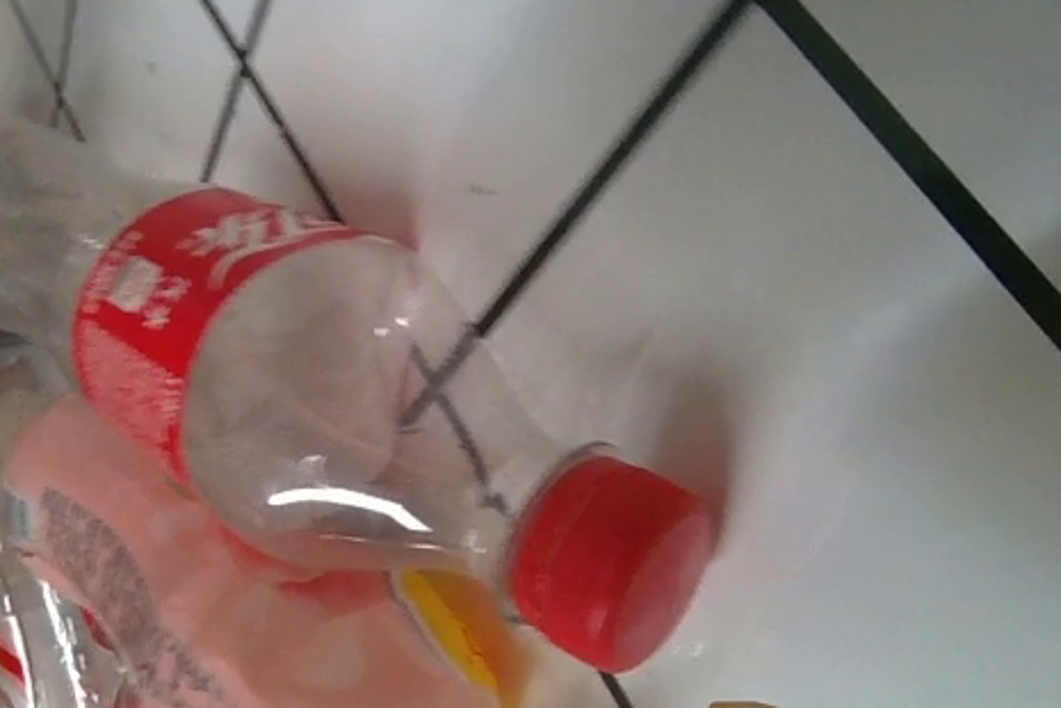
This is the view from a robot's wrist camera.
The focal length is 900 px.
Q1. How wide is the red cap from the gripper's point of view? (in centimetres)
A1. approx. 2.9 cm

